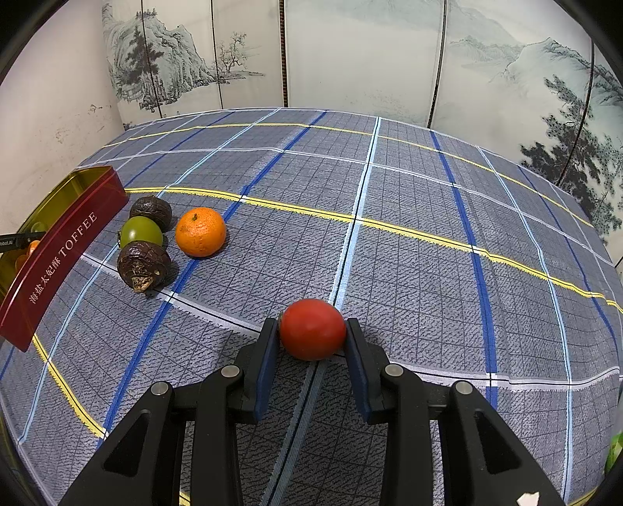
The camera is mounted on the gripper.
Operator: Keeping the tomato @ column 312, row 329 where it is, which way must the smooth orange fruit @ column 199, row 231 be moved to reach it, right or left?
Robot: right
Operator: What vertical direction in the picture is the tomato @ column 312, row 329 from the smooth orange fruit @ column 199, row 231, up or down?
Robot: down
Operator: Estimate the width of the tomato @ column 312, row 329: is it below 7 cm? Reply YES or NO.
Robot: YES
